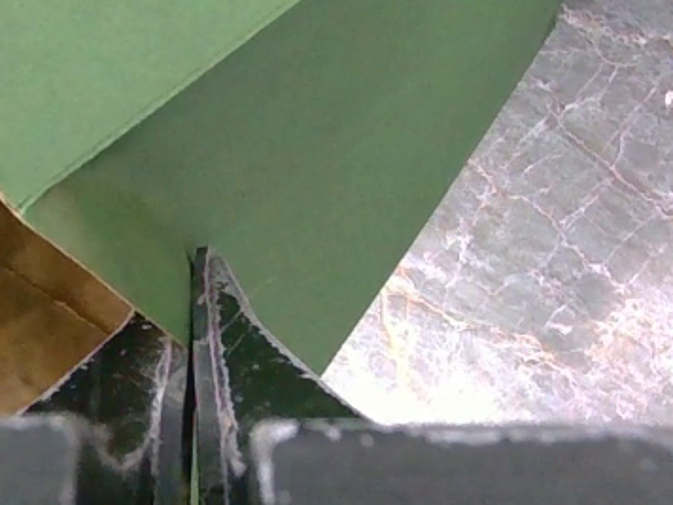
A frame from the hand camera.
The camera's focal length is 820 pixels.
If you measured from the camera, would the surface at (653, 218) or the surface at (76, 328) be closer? The surface at (76, 328), I think.
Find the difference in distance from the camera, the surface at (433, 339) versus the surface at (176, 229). Something like 0.231 m.
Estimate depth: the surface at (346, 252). Depth: 0.195 m.
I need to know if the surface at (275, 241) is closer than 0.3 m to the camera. yes
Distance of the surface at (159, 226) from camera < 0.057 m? no
